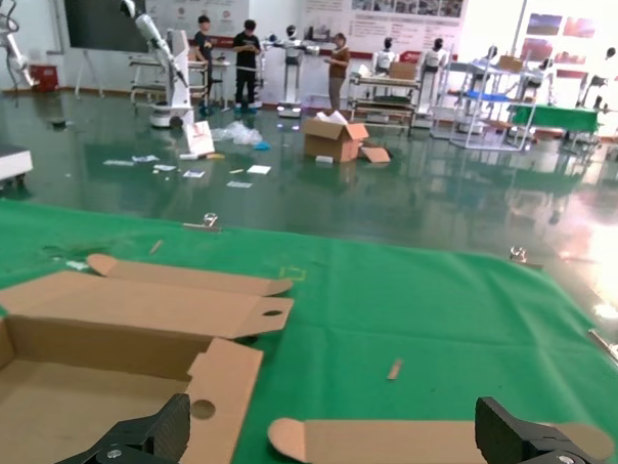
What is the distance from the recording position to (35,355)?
41.0 centimetres

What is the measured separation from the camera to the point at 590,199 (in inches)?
143.72

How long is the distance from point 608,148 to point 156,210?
18.816 feet

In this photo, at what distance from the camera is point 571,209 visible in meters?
3.34

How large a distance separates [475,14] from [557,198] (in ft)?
10.61

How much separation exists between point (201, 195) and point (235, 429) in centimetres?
307.9

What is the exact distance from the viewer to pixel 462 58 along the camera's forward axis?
5.61 metres

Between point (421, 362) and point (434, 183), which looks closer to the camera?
point (421, 362)

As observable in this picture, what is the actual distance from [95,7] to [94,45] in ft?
1.68

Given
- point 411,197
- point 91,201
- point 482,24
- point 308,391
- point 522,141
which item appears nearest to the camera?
point 308,391

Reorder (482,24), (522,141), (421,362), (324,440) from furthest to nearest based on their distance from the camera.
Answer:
(482,24)
(522,141)
(421,362)
(324,440)

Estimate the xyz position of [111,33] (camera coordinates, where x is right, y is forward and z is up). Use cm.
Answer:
(-291.3, 585.3, 292.2)

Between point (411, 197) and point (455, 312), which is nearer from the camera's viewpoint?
point (455, 312)

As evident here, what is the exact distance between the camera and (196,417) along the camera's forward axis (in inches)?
11.73

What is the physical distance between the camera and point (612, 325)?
179.1cm

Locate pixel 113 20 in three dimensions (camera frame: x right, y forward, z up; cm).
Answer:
(-285.9, 580.2, 307.6)

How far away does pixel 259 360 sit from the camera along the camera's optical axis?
37.2 centimetres

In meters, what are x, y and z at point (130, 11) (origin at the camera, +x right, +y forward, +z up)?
(-2.042, 4.549, 2.517)

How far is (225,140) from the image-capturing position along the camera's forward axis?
188.62 inches

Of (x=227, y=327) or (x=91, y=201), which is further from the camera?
(x=91, y=201)

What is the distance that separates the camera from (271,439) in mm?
333

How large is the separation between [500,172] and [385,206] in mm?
1688

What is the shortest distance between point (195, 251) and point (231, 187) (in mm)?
2829
